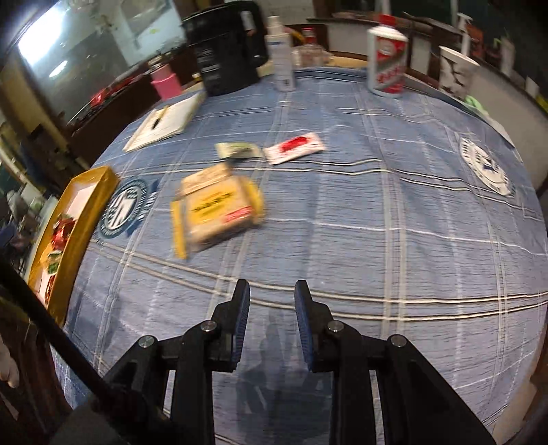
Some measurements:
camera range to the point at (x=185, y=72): 112.6 centimeters.
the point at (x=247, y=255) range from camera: 19.8 centimeters.
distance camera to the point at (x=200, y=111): 39.4 centimeters.
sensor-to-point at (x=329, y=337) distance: 7.4 centimeters.
